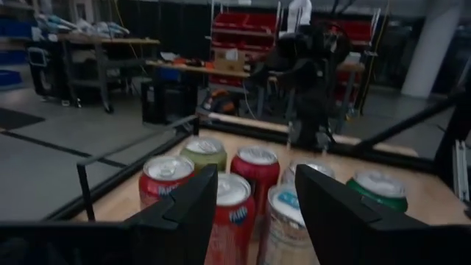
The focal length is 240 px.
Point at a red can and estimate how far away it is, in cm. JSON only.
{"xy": [169, 170], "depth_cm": 25.8}
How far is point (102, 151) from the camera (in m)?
2.312
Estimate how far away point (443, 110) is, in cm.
61.8
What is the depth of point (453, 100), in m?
0.600
